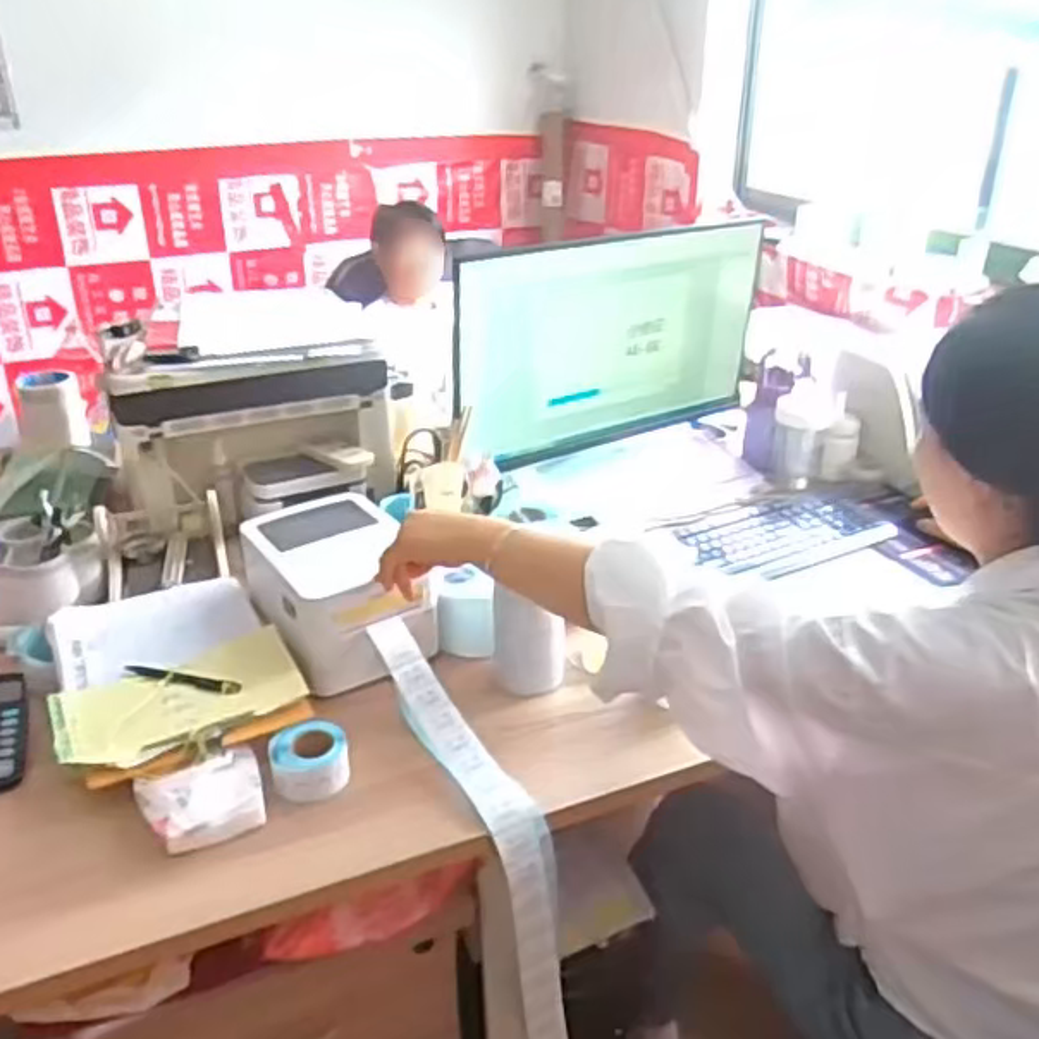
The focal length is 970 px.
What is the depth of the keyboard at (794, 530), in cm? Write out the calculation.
Edge pixels: (693, 558), (888, 517)
Physical size ≈ 26.7 cm
Size in pixels = sqrt((888 - 693)^2 + (558 - 517)^2) = 199 px
Depth = focal length * physical size / size in pixels = 970 * 26.7 / 199 = 130.1 cm
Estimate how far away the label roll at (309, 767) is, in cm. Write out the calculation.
Edge pixels: (310, 720), (310, 803)
Physical size ≈ 8.2 cm
Size in pixels = 803 - 720 = 83 px
Depth = focal length * physical size / size in pixels = 970 * 8.2 / 83 = 95.8 cm
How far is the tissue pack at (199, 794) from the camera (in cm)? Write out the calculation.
Edge pixels: (142, 817), (262, 778)
Physical size ≈ 11.7 cm
Size in pixels = sqrt((262 - 142)^2 + (817 - 778)^2) = 126 px
Depth = focal length * physical size / size in pixels = 970 * 11.7 / 126 = 90.1 cm
